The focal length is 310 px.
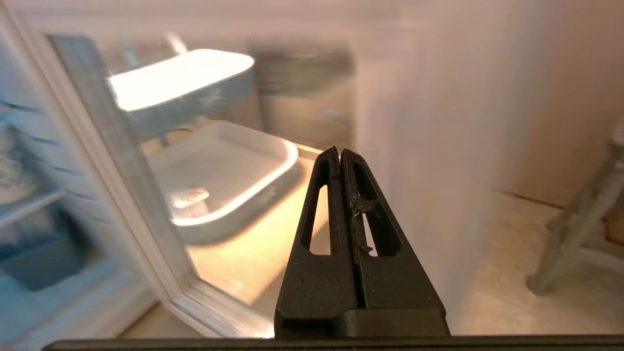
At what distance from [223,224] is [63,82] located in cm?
39.0

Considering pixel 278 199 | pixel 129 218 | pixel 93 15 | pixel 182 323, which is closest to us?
pixel 93 15

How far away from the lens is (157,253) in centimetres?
40.7

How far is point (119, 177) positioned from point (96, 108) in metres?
0.075

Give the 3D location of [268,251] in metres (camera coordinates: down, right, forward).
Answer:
(0.135, -0.082, 0.576)

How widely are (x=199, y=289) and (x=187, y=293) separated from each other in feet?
0.054

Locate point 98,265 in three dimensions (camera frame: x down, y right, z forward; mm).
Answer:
(136, -333, 486)

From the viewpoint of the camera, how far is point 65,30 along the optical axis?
0.254 m

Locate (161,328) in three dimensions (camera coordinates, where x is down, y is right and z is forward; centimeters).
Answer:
(21.8, -22.1, 45.6)

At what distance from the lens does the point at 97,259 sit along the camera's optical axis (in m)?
0.493

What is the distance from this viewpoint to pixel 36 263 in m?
0.437

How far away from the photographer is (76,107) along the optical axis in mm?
286

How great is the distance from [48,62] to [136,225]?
187 mm

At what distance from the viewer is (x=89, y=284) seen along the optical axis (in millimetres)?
459

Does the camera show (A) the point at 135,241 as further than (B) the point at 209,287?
No

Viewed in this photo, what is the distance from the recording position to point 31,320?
41.6cm

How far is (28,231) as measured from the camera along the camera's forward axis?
16.79 inches

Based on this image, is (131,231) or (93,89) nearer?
(93,89)

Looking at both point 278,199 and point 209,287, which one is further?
point 278,199

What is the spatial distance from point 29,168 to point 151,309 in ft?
0.832

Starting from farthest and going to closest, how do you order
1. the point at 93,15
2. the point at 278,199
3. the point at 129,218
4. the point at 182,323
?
the point at 278,199
the point at 182,323
the point at 129,218
the point at 93,15

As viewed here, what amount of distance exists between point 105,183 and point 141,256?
11.1 cm

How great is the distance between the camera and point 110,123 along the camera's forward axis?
12.34 inches
